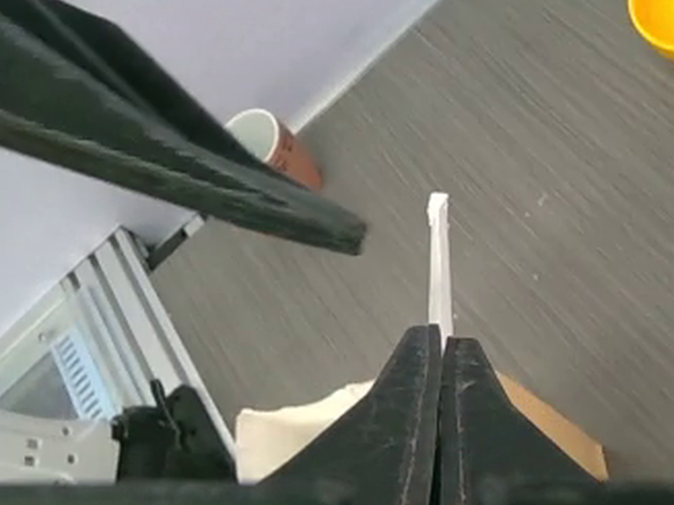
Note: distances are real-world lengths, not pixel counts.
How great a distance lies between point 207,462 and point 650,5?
0.52 meters

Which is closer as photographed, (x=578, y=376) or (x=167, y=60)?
(x=578, y=376)

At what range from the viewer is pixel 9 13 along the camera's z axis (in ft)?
0.53

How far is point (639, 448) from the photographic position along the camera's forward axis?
1.761ft

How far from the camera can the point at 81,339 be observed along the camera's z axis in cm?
85.4

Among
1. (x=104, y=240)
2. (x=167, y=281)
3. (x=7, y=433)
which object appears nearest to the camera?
(x=7, y=433)

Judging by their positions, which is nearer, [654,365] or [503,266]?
[654,365]

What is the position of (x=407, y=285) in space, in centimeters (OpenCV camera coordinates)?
(6.1, 2.8, 68.4)

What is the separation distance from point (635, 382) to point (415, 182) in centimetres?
26.8

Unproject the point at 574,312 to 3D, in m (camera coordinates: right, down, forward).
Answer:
(0.181, 0.046, 0.597)

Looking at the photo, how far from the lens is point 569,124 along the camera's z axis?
25.95 inches

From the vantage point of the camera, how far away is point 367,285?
0.70 m

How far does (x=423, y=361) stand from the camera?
12.3 centimetres

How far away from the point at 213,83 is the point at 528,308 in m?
0.40

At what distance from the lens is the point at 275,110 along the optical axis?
34.42 inches

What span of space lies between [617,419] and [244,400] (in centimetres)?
32.9

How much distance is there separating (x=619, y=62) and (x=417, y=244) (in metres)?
0.23

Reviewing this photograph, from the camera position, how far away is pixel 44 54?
0.13 metres

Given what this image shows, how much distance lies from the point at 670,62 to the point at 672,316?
21.8 cm

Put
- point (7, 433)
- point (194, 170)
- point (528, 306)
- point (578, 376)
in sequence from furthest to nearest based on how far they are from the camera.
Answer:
1. point (528, 306)
2. point (578, 376)
3. point (7, 433)
4. point (194, 170)

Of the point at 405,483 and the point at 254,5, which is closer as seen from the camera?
the point at 405,483

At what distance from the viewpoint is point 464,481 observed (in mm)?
78

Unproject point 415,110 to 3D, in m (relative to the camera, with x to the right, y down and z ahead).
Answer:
(0.074, -0.132, 0.750)
